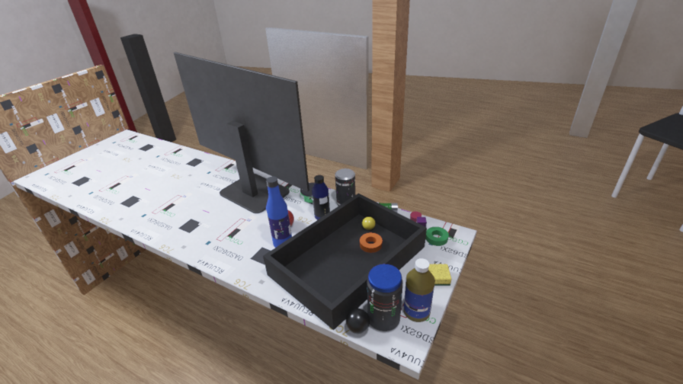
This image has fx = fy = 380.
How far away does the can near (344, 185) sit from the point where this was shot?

1.23 metres, roughly.

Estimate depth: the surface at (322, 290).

Depth: 1.00 metres.

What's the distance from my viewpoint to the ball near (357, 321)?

Depth: 0.86 metres.

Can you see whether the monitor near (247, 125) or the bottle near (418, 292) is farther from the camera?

It would be the monitor.

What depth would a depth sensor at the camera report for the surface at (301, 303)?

Depth: 0.97 metres.

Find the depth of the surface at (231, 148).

Maybe 1.33 metres.

